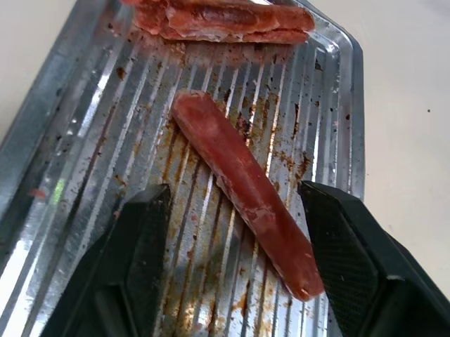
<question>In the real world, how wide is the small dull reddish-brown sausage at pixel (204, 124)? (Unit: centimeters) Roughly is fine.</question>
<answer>About 2 centimeters</answer>
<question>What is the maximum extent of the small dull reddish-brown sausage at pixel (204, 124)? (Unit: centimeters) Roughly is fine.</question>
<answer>About 10 centimeters</answer>
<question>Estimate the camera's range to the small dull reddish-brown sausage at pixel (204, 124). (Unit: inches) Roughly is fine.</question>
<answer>About 4 inches</answer>
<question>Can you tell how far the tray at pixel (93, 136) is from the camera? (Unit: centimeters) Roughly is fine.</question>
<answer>About 10 centimeters</answer>
